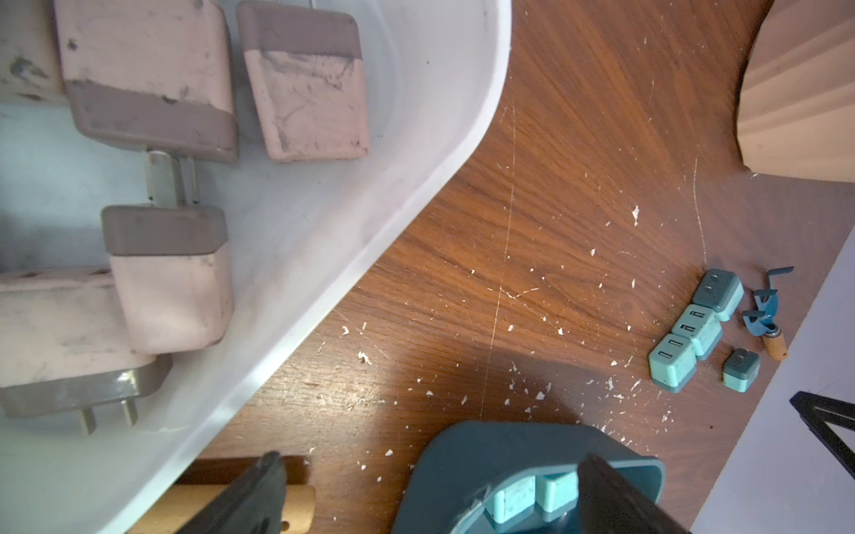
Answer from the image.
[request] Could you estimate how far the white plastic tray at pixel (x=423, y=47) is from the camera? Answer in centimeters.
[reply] 13.1 centimeters
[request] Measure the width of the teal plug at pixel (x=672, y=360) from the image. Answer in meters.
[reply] 0.047 meters
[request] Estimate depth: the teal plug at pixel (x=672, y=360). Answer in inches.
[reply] 12.2 inches
